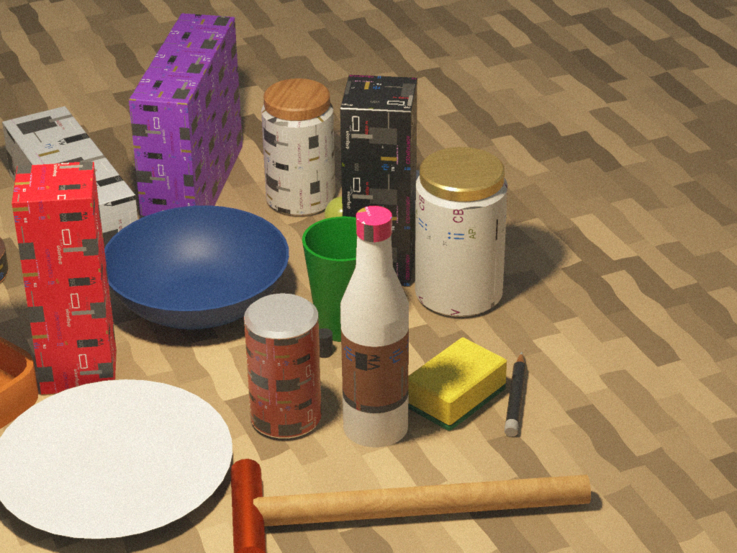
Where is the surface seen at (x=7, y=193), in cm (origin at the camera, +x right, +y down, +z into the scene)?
(-40.7, -9.4, 187.6)

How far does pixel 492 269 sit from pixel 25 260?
459mm

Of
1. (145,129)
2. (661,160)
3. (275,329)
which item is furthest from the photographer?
(661,160)

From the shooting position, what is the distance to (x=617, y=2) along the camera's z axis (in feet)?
7.435

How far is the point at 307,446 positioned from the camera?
1.515 meters

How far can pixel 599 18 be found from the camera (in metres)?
2.227

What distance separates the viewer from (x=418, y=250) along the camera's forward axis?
5.440 ft

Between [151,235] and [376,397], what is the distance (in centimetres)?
37.7

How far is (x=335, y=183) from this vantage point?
1888mm

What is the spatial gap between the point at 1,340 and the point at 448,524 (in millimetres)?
472

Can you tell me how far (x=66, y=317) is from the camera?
1.529m

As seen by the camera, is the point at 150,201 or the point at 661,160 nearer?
the point at 150,201

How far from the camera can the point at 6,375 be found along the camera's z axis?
159.9 cm

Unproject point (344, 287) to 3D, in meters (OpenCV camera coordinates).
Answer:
(-0.023, 0.011, 1.595)

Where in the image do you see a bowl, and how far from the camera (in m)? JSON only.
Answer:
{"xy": [196, 265], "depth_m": 1.741}

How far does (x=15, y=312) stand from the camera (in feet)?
5.538

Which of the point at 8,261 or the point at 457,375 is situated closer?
the point at 457,375

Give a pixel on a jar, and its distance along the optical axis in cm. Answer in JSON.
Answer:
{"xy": [298, 147], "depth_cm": 177.5}

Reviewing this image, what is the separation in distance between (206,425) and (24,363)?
192mm
